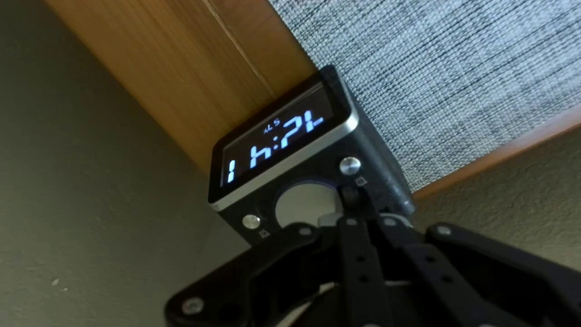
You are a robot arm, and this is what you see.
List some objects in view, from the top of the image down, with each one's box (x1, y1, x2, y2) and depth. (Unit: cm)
grey woven placemat: [270, 0, 581, 190], 21.2 cm
black digital alarm clock: [208, 66, 415, 244], 17.4 cm

